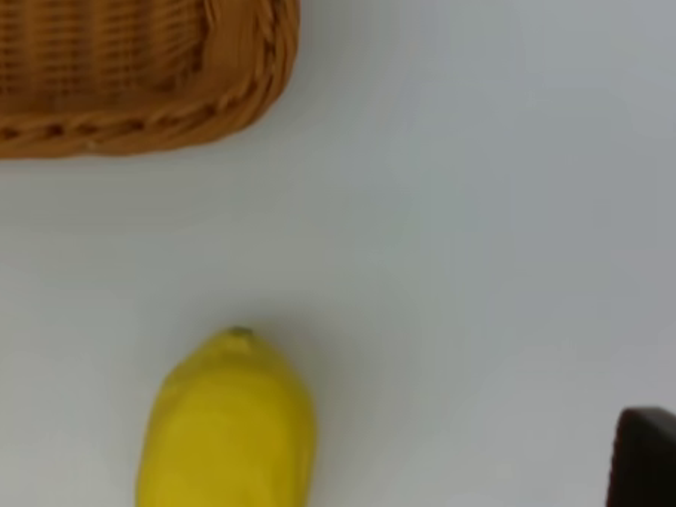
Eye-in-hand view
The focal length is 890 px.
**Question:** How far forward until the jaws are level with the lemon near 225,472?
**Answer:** 131 mm

